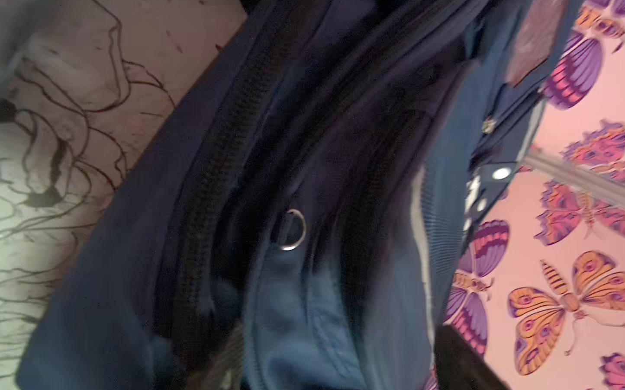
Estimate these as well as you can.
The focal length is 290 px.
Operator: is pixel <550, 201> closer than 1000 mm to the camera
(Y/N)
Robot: Y
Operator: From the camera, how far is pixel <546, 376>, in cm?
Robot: I'd say 57.7 cm.
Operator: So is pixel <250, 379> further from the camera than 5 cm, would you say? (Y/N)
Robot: Y
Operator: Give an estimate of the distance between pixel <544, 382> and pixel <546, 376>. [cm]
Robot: Looks like 1.0 cm.
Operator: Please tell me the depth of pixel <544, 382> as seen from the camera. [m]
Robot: Depth: 0.576 m.
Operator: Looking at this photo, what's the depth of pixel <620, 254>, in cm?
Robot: Depth: 57.0 cm.
